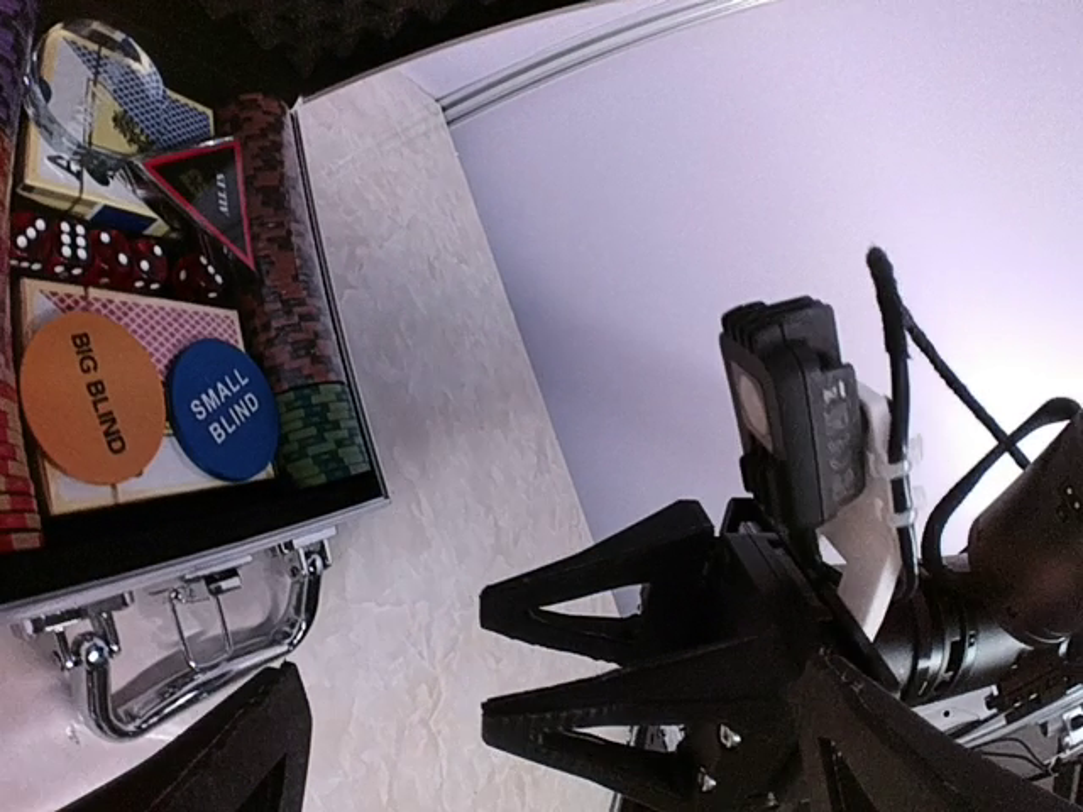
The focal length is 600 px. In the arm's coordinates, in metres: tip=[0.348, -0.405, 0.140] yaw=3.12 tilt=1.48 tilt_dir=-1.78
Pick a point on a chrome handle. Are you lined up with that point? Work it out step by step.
Chrome handle: at (119, 719)
Going straight down, the gripper lands at: (150, 737)
Offset right in the picture ≈ -0.015 m
Offset up in the picture ≈ -0.002 m
Picture right, in the arm's axes = (cos(yaw), sin(yaw)) = (cos(3.12), sin(3.12)) = (-1.000, 0.022)
Picture up, in the arm's axes = (-sin(yaw), cos(yaw)) = (-0.022, -1.000)
Move = offset right × picture right + offset up × picture up = -0.015 × (-1.000, 0.022) + (-0.002) × (-0.022, -1.000) = (0.015, 0.002) m
Target = tip + move = (0.348, -0.405) + (0.015, 0.002) = (0.363, -0.403) m
Distance to move = √(0.015² + 0.002²) = 0.015 m
Lined up (within 0.02 m)? 0.015 < 0.02, so yes
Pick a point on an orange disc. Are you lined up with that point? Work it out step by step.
Orange disc: at (92, 396)
Going straight down, the gripper lands at: (150, 737)
Offset right in the picture ≈ -0.072 m
Offset up in the picture ≈ 0.059 m
Picture right, in the arm's axes = (cos(yaw), sin(yaw)) = (cos(3.12), sin(3.12)) = (-1.000, 0.022)
Picture up, in the arm's axes = (-sin(yaw), cos(yaw)) = (-0.022, -1.000)
Move = offset right × picture right + offset up × picture up = -0.072 × (-1.000, 0.022) + 0.059 × (-0.022, -1.000) = (0.071, -0.061) m
Target = tip + move = (0.348, -0.405) + (0.071, -0.061) = (0.419, -0.466) m
Distance to move = √(0.071² + (-0.061)²) = 0.094 m
Lined up (within 0.02 m)? 0.094 ≥ 0.02, so no
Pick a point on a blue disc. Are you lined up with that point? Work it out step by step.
Blue disc: at (224, 410)
Going straight down, the gripper lands at: (150, 737)
Offset right in the picture ≈ -0.035 m (measured parallel to the ground, though from here the point appears right of the landing spot)
Offset up in the picture ≈ 0.095 m
Picture right, in the arm's axes = (cos(yaw), sin(yaw)) = (cos(3.12), sin(3.12)) = (-1.000, 0.022)
Picture up, in the arm's axes = (-sin(yaw), cos(yaw)) = (-0.022, -1.000)
Move = offset right × picture right + offset up × picture up = -0.035 × (-1.000, 0.022) + 0.095 × (-0.022, -1.000) = (0.033, -0.096) m
Target = tip + move = (0.348, -0.405) + (0.033, -0.096) = (0.381, -0.501) m
Distance to move = √(0.033² + (-0.096)²) = 0.102 m
Lined up (within 0.02 m)? 0.102 ≥ 0.02, so no
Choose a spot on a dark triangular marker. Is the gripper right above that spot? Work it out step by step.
Dark triangular marker: at (200, 178)
Going straight down, the gripper lands at: (150, 737)
Offset right in the picture ≈ -0.100 m (measured parallel to the ground, though from here the point appears right of the landing spot)
Offset up in the picture ≈ 0.152 m
Picture right, in the arm's axes = (cos(yaw), sin(yaw)) = (cos(3.12), sin(3.12)) = (-1.000, 0.022)
Picture up, in the arm's axes = (-sin(yaw), cos(yaw)) = (-0.022, -1.000)
Move = offset right × picture right + offset up × picture up = -0.100 × (-1.000, 0.022) + 0.152 × (-0.022, -1.000) = (0.097, -0.154) m
Target = tip + move = (0.348, -0.405) + (0.097, -0.154) = (0.445, -0.559) m
Distance to move = √(0.097² + (-0.154)²) = 0.182 m
Lined up (within 0.02 m)? 0.182 ≥ 0.02, so no
